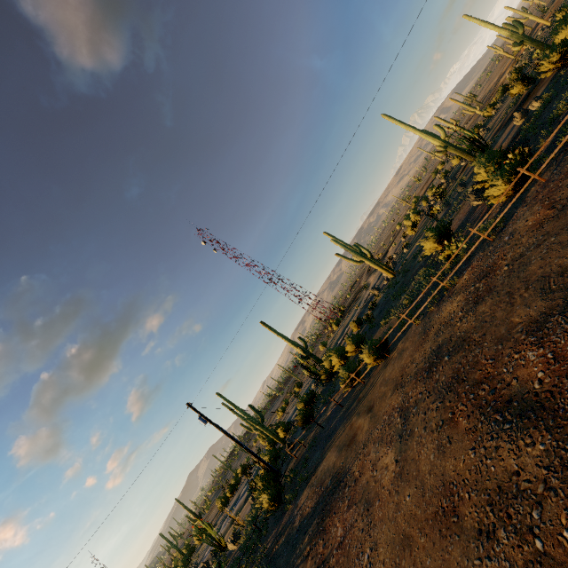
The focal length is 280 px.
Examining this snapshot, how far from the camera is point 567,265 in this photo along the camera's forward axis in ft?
20.7

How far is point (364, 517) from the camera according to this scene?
7.96 metres

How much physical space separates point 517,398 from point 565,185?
7.63 metres

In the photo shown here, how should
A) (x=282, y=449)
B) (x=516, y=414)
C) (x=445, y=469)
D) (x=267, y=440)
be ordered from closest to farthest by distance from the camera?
(x=516, y=414) < (x=445, y=469) < (x=282, y=449) < (x=267, y=440)

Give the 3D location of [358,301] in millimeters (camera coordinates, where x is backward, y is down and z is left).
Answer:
(-70125, 4273, -18298)

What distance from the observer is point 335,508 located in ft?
33.7

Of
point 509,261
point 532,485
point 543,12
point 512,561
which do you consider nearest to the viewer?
point 512,561

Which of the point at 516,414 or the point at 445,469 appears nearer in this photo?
the point at 516,414

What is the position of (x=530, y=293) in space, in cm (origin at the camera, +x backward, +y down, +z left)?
(-693, 23, -601)

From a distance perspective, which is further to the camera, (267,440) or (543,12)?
(543,12)

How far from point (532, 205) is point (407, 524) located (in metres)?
10.9

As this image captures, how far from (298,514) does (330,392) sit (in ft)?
35.0

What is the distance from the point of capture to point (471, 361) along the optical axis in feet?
24.8

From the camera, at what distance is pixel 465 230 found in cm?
1717

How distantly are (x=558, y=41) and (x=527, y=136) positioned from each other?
14565 mm

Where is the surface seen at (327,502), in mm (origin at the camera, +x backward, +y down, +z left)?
(-11195, 8624, -1697)

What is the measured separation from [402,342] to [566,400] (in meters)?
10.7

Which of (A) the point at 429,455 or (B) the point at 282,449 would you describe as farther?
(B) the point at 282,449

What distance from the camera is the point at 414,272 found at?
2359cm

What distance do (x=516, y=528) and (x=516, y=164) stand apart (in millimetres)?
13161

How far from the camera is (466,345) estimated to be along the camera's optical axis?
27.4 feet

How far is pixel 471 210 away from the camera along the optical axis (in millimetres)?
18828

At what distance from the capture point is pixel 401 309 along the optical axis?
19953 mm
